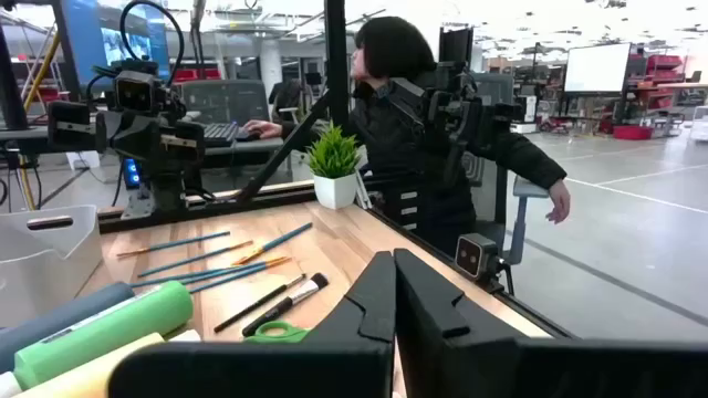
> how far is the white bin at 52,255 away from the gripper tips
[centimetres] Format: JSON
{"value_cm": 44.4}
